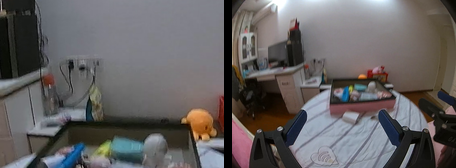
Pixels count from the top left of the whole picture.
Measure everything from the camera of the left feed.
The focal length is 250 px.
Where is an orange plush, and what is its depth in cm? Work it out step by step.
Position in the image: (199, 122)
Edge pixels: (190, 110), (212, 137)
Apparent size = √((212 − 190)² + (137 − 110)²) = 35 px
Physical size ≈ 18.7 cm
Distance from the camera = focal length × physical size ÷ apparent size = 250 × 18.7 ÷ 35 = 133.6 cm
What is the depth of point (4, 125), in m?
1.12
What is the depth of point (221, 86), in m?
1.47
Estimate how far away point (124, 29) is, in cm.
142.3
